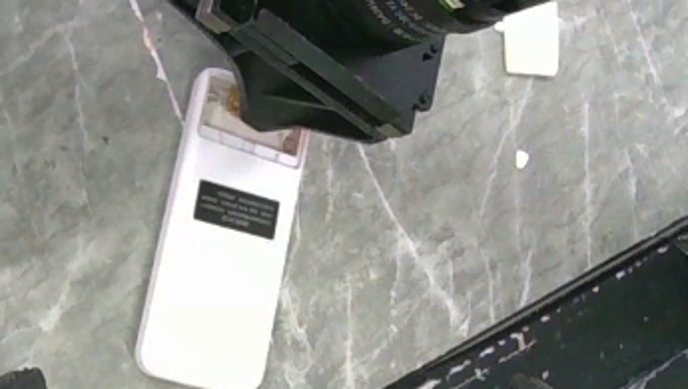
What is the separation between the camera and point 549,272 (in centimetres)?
46.5

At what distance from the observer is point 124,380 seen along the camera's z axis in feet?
1.13

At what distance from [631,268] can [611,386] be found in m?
0.07

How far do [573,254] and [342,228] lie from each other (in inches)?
5.74

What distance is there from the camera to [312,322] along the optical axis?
1.286 feet

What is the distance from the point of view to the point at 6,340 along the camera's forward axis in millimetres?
325

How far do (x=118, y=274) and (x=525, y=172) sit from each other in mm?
225

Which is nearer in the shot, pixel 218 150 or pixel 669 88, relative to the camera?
pixel 218 150

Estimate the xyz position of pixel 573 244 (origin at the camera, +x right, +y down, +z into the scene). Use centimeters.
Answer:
(12.5, 2.8, 47.6)

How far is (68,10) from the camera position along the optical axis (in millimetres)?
353

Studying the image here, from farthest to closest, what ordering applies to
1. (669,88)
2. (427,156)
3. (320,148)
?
1. (669,88)
2. (427,156)
3. (320,148)

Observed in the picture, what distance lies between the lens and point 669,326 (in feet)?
1.66

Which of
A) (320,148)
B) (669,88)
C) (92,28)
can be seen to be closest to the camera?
(92,28)

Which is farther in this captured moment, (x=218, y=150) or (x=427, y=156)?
(x=427, y=156)

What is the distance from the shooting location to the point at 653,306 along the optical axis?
0.50m

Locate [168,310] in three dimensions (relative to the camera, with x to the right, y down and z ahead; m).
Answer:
(-0.071, 0.047, 0.342)

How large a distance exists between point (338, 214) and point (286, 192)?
0.138 feet

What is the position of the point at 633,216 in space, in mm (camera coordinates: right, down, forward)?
(166, 14, 502)

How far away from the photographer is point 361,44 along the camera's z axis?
10.74 inches

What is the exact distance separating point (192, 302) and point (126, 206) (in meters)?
0.05

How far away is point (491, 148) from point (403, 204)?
6.3 centimetres

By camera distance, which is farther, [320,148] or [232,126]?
[320,148]

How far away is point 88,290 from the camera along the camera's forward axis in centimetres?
34.3
